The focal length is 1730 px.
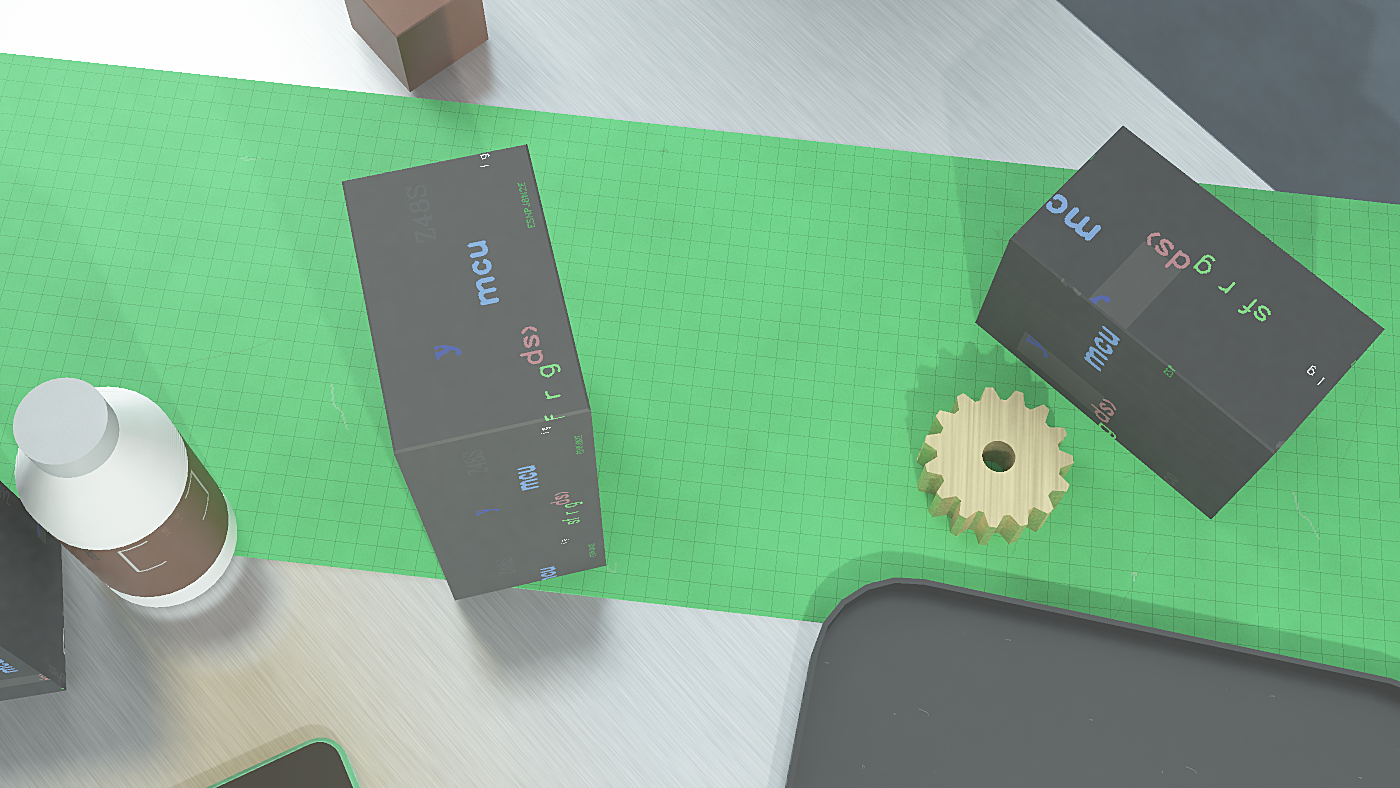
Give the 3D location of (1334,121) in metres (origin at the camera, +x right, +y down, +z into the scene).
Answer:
(0.379, -0.163, 1.034)

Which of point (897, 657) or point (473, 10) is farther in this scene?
point (473, 10)

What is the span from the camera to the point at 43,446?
55.3cm

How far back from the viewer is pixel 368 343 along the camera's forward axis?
70.7 centimetres

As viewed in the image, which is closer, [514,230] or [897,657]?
[514,230]

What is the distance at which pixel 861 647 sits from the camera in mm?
662

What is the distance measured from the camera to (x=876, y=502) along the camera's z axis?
68.7 cm

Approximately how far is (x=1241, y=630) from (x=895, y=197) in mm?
227

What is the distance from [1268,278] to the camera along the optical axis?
64.1cm

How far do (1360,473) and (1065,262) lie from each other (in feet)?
0.534

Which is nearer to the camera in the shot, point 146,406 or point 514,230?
point 514,230

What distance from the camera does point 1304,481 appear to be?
694mm

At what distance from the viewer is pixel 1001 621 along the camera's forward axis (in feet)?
2.187

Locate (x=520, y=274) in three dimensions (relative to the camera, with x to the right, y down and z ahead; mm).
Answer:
(-56, -37, 535)

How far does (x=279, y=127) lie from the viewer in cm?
74.4

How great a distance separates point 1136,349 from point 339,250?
0.326m

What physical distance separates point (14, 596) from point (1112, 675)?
404mm

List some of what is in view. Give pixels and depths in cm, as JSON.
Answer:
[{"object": "bottle", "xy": [122, 491], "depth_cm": 57.6}, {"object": "gear", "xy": [1004, 446], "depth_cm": 67.6}]
